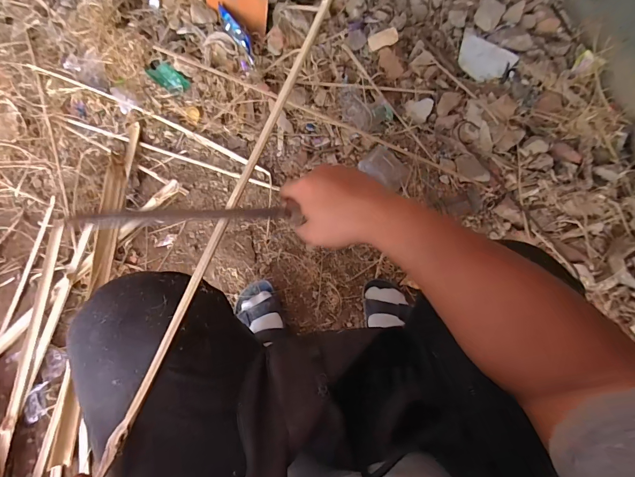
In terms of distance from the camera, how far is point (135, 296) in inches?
14.26

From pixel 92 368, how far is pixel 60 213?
688mm

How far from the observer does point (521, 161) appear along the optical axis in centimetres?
83.6

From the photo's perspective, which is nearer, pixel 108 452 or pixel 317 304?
pixel 108 452

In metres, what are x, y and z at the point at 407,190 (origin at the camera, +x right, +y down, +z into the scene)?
(0.229, -0.122, 0.849)

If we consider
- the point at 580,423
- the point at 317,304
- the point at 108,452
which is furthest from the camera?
the point at 317,304

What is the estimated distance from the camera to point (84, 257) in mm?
789

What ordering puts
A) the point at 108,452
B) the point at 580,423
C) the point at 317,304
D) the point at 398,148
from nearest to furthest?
1. the point at 580,423
2. the point at 108,452
3. the point at 317,304
4. the point at 398,148

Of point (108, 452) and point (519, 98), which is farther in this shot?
point (519, 98)

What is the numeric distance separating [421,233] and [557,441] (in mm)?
182

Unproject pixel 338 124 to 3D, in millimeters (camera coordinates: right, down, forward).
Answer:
(57, -309, 902)

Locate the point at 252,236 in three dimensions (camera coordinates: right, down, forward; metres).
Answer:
(-0.160, -0.006, 0.822)

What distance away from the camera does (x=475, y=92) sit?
930 mm

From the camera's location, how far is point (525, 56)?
0.975m

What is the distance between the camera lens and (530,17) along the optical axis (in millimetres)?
991

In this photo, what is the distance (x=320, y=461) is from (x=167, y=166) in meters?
0.823

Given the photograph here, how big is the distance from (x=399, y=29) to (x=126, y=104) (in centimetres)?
79.1

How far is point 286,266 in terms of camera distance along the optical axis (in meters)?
0.804

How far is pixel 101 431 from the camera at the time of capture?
333mm

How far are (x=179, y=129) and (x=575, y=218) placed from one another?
3.344 feet

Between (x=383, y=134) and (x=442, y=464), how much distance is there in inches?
30.71

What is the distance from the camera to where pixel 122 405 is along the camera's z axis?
329 mm

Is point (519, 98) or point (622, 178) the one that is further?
point (519, 98)
